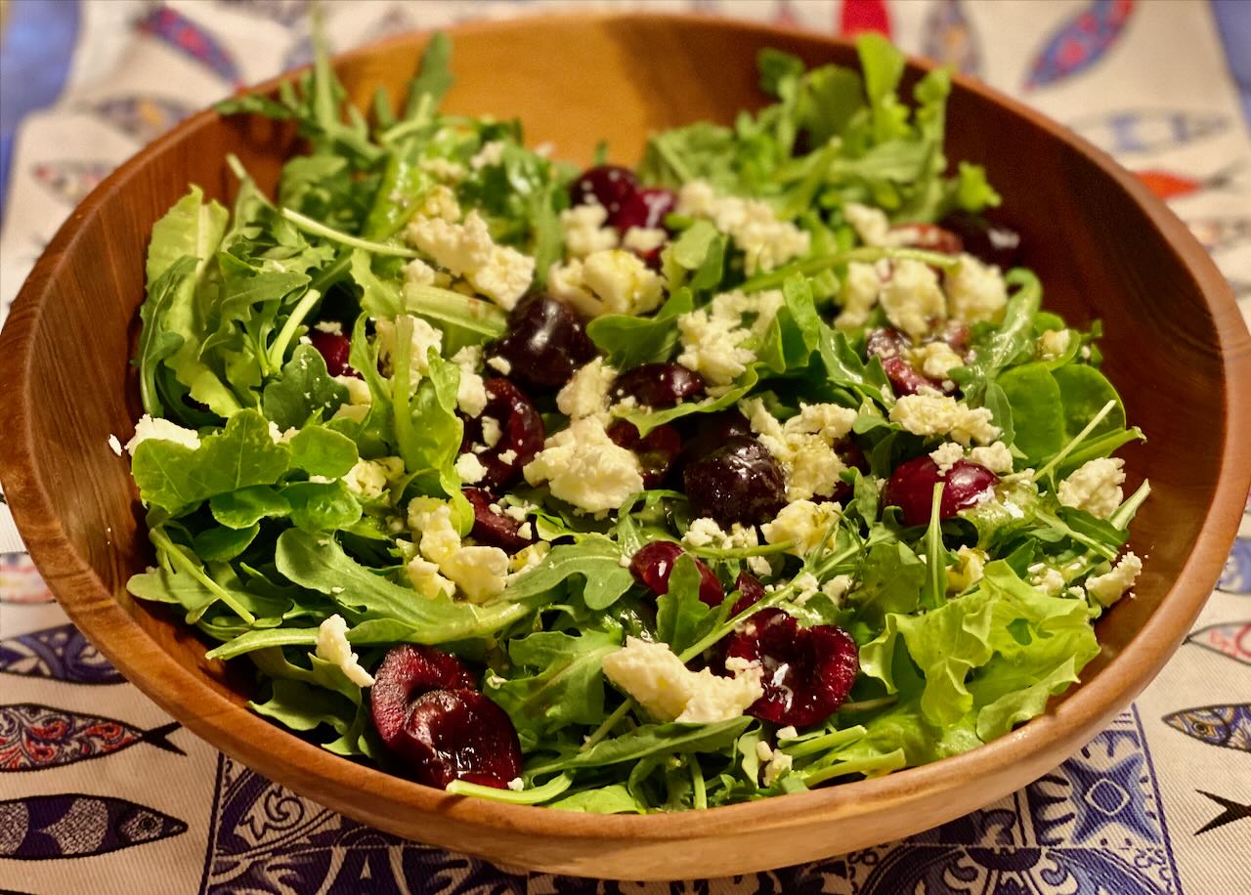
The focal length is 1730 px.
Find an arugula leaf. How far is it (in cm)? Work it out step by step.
Position in the image: (209, 464)
Edges: (137, 483), (284, 446)
Span in the image = sqrt((284 - 137)**2 + (483 - 446)**2) = 152 px
Actual span ~ 3.2 cm
Depth = focal length * actual span / span in the image = 1730 * 3.2 / 152 = 36.4 cm
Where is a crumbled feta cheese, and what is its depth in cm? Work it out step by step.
Position in the image: (680, 684)
Edges: (603, 665), (754, 702)
Span in the image = sqrt((754 - 603)**2 + (702 - 665)**2) = 155 px
Actual span ~ 3.1 cm
Depth = focal length * actual span / span in the image = 1730 * 3.1 / 155 = 34.6 cm
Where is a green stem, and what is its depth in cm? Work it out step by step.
Position in the image: (344, 236)
Edges: (280, 213), (415, 256)
Span in the image = sqrt((415 - 280)**2 + (256 - 213)**2) = 142 px
Actual span ~ 3.6 cm
Depth = focal length * actual span / span in the image = 1730 * 3.6 / 142 = 43.9 cm
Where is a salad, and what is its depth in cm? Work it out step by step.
Position in the image: (625, 448)
Edges: (146, 404), (1143, 493)
Span in the image = sqrt((1143 - 146)**2 + (493 - 404)**2) = 1001 px
Actual span ~ 23.1 cm
Depth = focal length * actual span / span in the image = 1730 * 23.1 / 1001 = 39.9 cm
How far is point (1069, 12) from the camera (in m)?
0.64
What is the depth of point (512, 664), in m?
0.38
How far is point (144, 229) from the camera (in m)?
0.42
